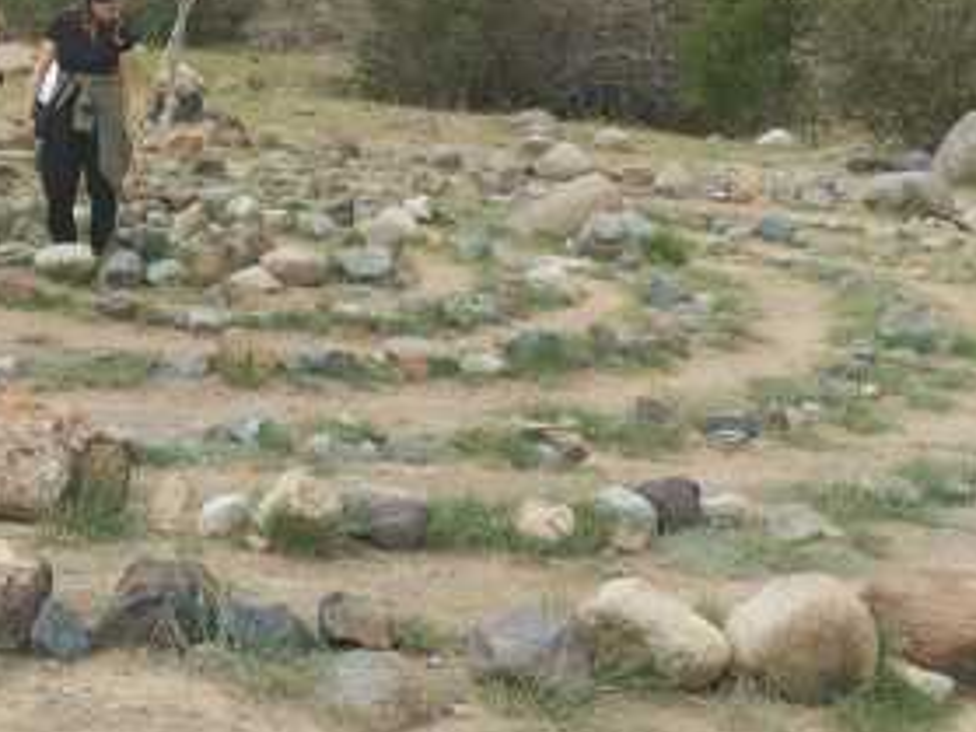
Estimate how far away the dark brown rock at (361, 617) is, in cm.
530.5
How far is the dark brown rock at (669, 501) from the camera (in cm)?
677.1
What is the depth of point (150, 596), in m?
5.191
